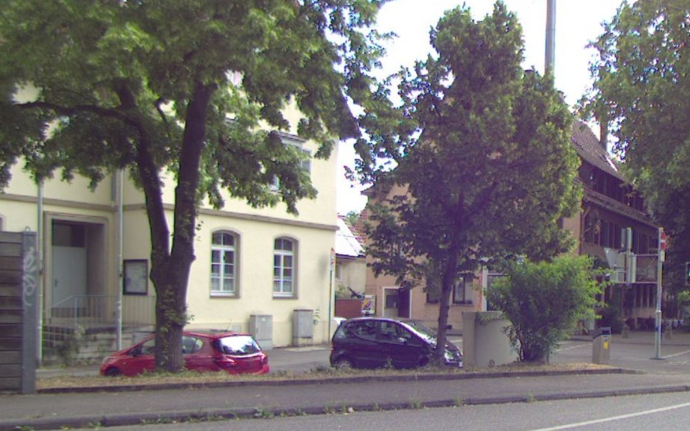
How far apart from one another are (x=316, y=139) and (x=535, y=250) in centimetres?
440

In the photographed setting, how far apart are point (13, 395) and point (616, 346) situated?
2102 cm

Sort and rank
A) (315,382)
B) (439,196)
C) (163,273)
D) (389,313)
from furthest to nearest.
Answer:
(389,313)
(439,196)
(163,273)
(315,382)

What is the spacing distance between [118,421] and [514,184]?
8365 millimetres

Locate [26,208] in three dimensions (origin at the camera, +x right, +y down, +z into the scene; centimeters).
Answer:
(-938, -12, 2387)

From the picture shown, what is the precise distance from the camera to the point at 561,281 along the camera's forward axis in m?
15.0

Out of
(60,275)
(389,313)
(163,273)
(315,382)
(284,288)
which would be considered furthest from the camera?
(389,313)

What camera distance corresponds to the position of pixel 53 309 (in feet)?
80.7

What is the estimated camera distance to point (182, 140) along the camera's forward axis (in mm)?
14055

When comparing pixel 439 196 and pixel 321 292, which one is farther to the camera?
pixel 321 292

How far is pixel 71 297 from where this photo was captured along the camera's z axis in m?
25.6

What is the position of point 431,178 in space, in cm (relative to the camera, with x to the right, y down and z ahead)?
(171, -68, 1453)

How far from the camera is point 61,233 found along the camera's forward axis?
91.7 ft

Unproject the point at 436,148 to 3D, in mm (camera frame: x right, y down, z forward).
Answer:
(1684, -1167, 13452)

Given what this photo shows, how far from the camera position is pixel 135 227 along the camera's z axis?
81.4 feet

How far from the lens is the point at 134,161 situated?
563 inches

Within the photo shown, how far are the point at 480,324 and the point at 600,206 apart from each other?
2456 cm

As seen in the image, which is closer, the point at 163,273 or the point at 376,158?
the point at 163,273

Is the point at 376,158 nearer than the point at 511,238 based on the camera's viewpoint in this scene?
No

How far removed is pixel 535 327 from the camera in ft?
49.1

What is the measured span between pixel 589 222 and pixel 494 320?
22.6 meters

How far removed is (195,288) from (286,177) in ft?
31.2

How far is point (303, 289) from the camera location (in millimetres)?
28474
